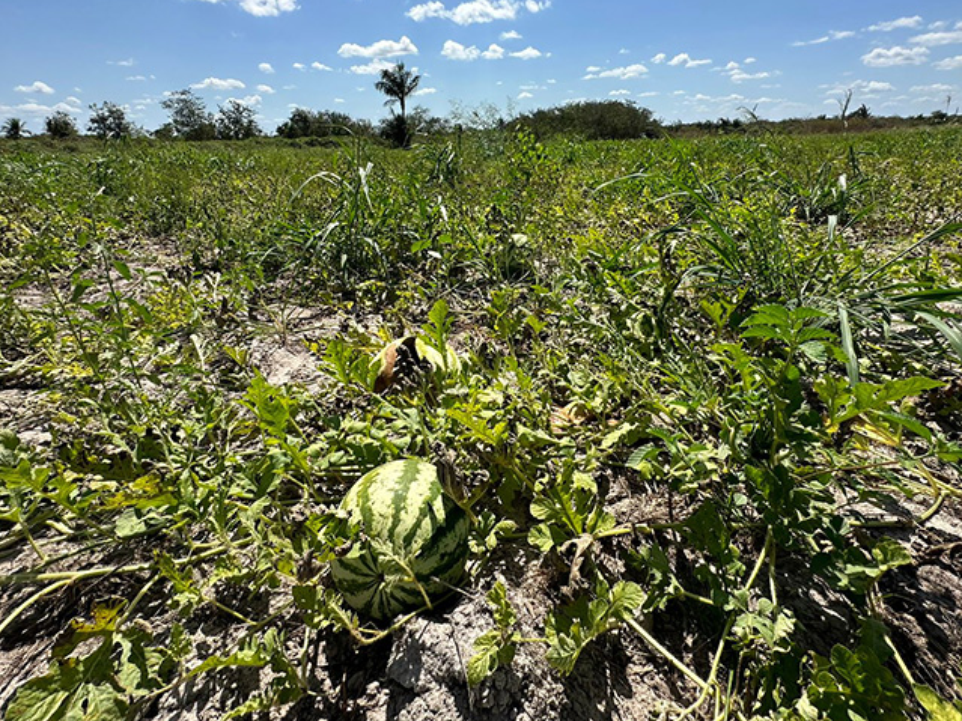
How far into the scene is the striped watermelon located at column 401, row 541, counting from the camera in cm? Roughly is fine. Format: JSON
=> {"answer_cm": 87}
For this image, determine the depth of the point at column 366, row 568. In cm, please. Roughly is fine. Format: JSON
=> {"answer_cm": 86}
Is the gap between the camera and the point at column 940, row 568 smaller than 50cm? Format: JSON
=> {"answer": false}
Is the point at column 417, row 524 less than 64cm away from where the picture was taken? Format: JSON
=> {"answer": false}
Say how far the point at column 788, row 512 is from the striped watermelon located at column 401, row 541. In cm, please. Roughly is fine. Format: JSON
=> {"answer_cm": 55}
